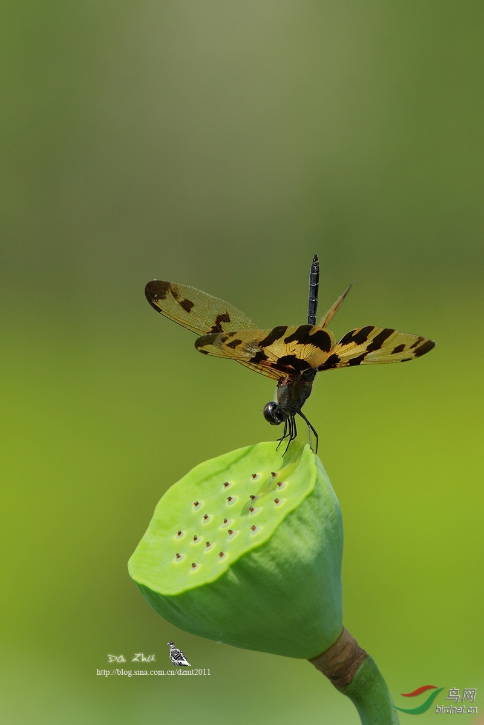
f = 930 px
So how far away from us is the dragonfly in this picture?

The dragonfly appears at a camera distance of 8.8 inches.

What's the minimum gripper opening that fits around the dragonfly?

For the dragonfly, the width is 2.7 inches.

From this photo, how wide is the lotus seed pod seen at (x=248, y=552)?

A gripper closing on the lotus seed pod seen at (x=248, y=552) needs an opening of about 1.8 inches.

